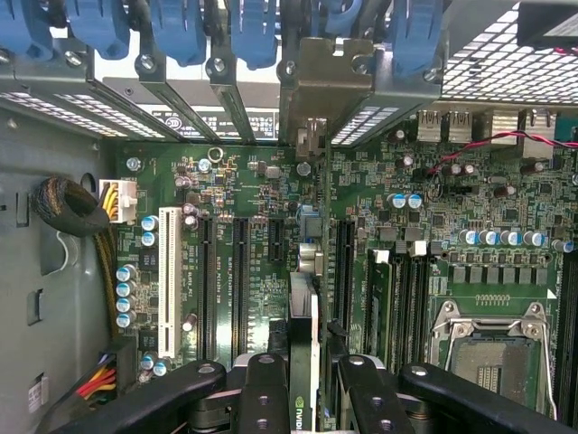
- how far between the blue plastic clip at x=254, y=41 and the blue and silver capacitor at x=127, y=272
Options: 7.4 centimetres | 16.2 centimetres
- 16.2 centimetres
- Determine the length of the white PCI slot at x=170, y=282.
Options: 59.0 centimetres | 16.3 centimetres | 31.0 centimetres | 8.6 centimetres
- 8.6 centimetres
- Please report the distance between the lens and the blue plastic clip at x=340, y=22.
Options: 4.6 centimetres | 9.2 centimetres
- 9.2 centimetres
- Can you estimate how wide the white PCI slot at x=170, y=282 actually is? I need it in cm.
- 1.3 centimetres.
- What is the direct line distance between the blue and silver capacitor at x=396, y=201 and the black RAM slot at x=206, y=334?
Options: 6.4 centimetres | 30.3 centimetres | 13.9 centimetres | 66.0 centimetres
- 13.9 centimetres
